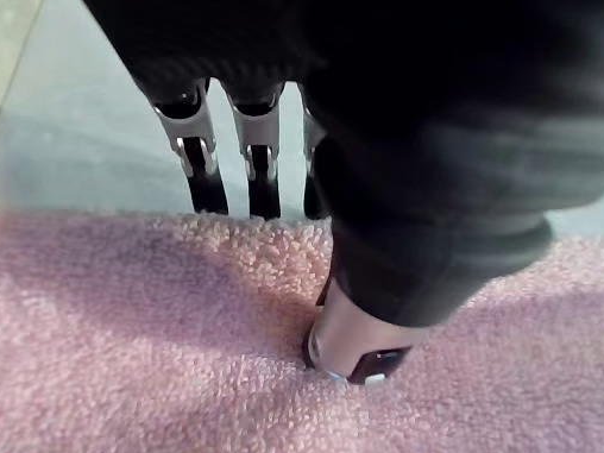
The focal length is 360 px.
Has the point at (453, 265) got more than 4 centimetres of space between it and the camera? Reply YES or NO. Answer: YES
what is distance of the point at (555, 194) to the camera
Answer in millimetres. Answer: 69 millimetres
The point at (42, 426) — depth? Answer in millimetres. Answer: 128 millimetres
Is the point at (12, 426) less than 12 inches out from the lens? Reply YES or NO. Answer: YES
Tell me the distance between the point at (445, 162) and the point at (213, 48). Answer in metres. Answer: 0.058 metres
